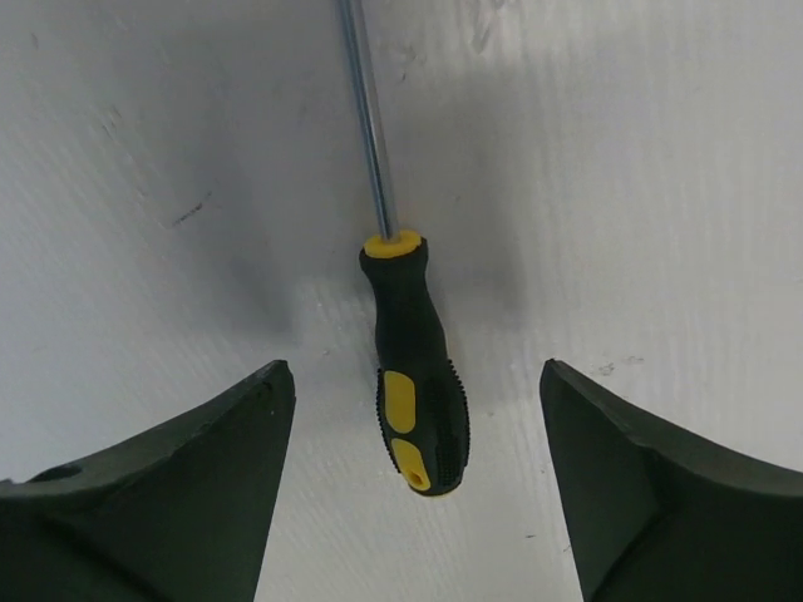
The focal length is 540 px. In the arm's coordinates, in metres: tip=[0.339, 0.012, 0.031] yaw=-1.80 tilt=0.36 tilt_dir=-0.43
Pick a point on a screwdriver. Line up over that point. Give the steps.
Screwdriver: pixel (424, 425)
Going straight down, the gripper lands at: (418, 370)
Error right in the picture ≈ 0.001 m
Error up in the picture ≈ -0.012 m
Picture right, in the arm's axes = (cos(yaw), sin(yaw)) = (cos(-1.80), sin(-1.80)) = (-0.227, -0.974)
Picture up, in the arm's axes = (-sin(yaw), cos(yaw)) = (0.974, -0.227)
Move = error right * picture right + error up * picture up = 0.001 * (-0.227, -0.974) + (-0.012) * (0.974, -0.227) = (-0.012, 0.002) m
Goal = tip + move = (0.339, 0.012) + (-0.012, 0.002) = (0.327, 0.014) m
Length of the move = sqrt((-0.012)^2 + 0.002^2) = 0.012 m
Lined up already (within 0.02 m)? 0.012 < 0.02, so yes
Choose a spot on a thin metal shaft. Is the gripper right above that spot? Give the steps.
Thin metal shaft: pixel (354, 28)
Going straight down, the gripper lands at: (418, 370)
Error right in the picture ≈ -0.012 m
Error up in the picture ≈ 0.083 m
Picture right, in the arm's axes = (cos(yaw), sin(yaw)) = (cos(-1.80), sin(-1.80)) = (-0.227, -0.974)
Picture up, in the arm's axes = (-sin(yaw), cos(yaw)) = (0.974, -0.227)
Move = error right * picture right + error up * picture up = -0.012 * (-0.227, -0.974) + 0.083 * (0.974, -0.227) = (0.084, -0.007) m
Goal = tip + move = (0.339, 0.012) + (0.084, -0.007) = (0.423, 0.005) m
Length of the move = sqrt(0.084^2 + (-0.007)^2) = 0.084 m
Lined up (within 0.02 m)? 0.084 >= 0.02, so no
